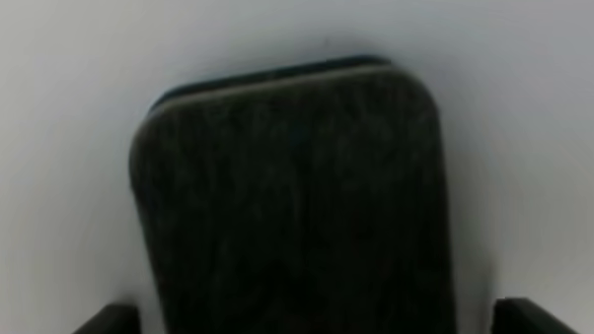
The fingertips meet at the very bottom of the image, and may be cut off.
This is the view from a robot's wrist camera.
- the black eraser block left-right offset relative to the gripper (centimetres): left by 0.4
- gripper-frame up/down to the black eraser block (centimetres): up by 2.3
